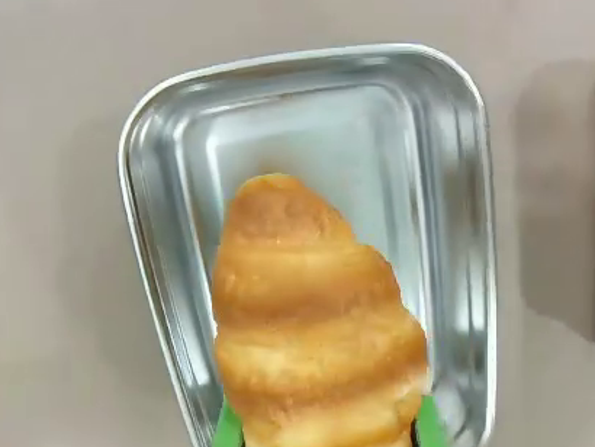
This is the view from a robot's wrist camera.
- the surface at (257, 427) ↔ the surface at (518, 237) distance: 18.6 centimetres
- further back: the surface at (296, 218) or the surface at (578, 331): the surface at (578, 331)
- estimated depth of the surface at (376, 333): 11.5 centimetres
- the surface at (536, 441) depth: 28.2 centimetres
